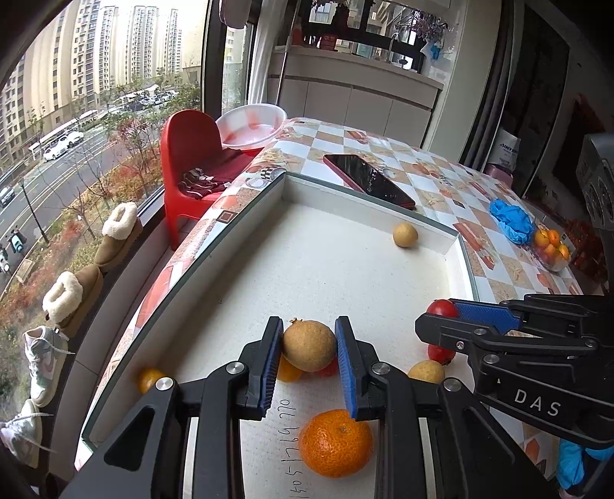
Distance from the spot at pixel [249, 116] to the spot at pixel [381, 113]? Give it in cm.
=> Roughly 87.2 centimeters
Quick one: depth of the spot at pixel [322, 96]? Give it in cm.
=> Roughly 129.6 centimeters
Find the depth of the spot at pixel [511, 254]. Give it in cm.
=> Roughly 28.8 centimeters
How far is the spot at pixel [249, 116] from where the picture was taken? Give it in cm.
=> Roughly 111.3 centimeters
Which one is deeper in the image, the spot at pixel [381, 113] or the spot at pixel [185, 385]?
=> The spot at pixel [381, 113]
